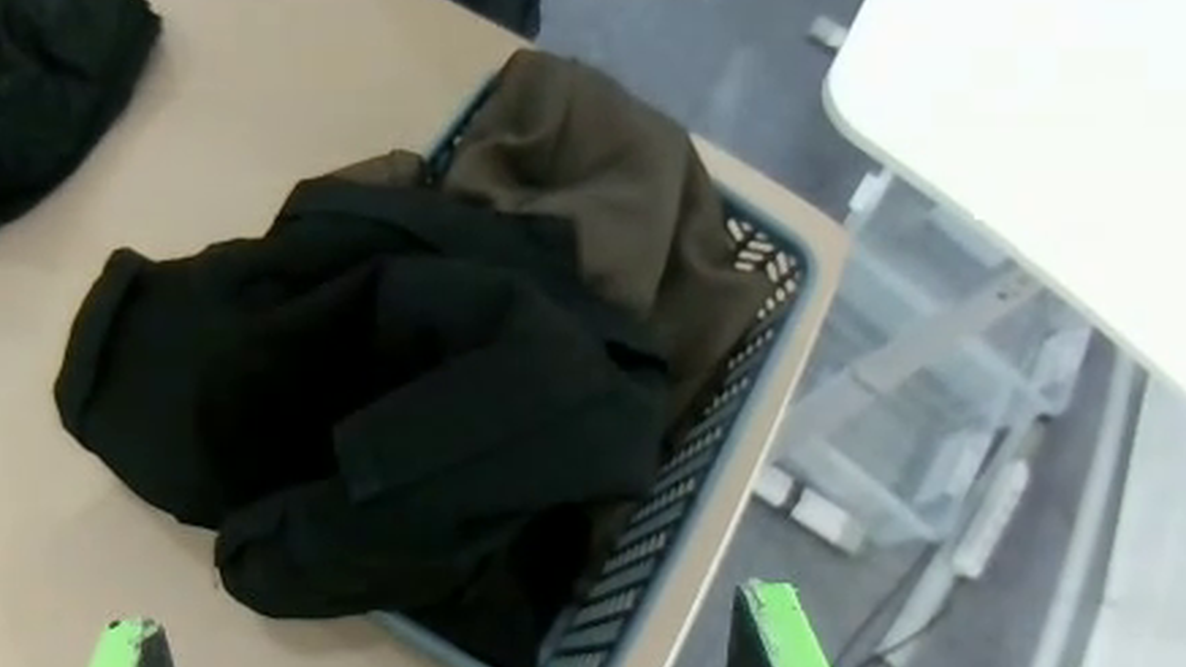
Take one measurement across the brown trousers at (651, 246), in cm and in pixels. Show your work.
True span ≈ 19.2 cm
Edge pixels: (491, 85), (741, 338)
Apparent span = √((741 - 491)² + (338 - 85)²) = 356 px
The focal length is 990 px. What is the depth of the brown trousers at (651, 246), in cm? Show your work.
Depth = focal length × true span / apparent span = 990 × 19.2 / 356 = 53.4 cm
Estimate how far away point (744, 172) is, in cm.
72.0
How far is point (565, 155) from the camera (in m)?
0.50
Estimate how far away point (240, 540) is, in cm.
37.0
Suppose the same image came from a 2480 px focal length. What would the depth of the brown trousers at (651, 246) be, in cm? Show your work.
Depth = focal length × true span / apparent span = 2480 × 19.2 / 356 = 133.8 cm
